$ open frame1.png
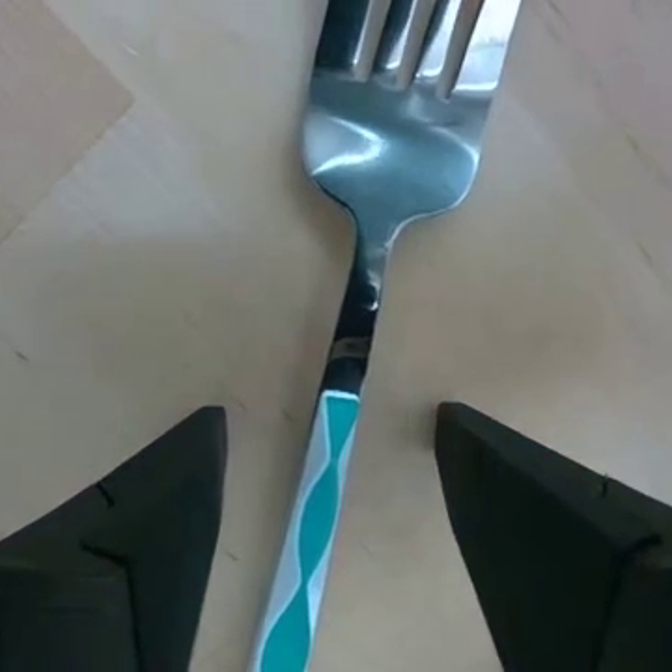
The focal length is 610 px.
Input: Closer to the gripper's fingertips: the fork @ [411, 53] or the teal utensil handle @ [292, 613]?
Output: teal utensil handle
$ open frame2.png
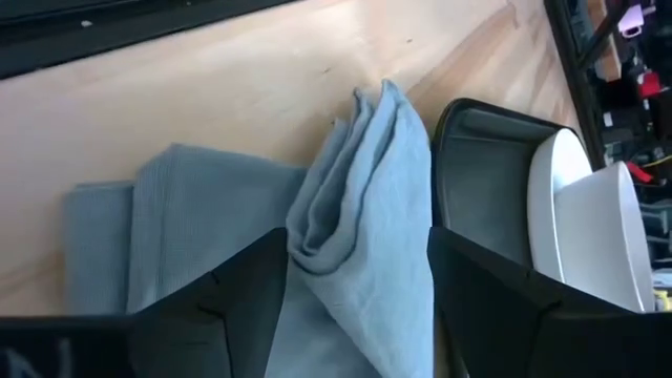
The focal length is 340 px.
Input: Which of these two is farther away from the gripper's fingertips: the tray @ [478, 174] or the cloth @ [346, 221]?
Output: tray
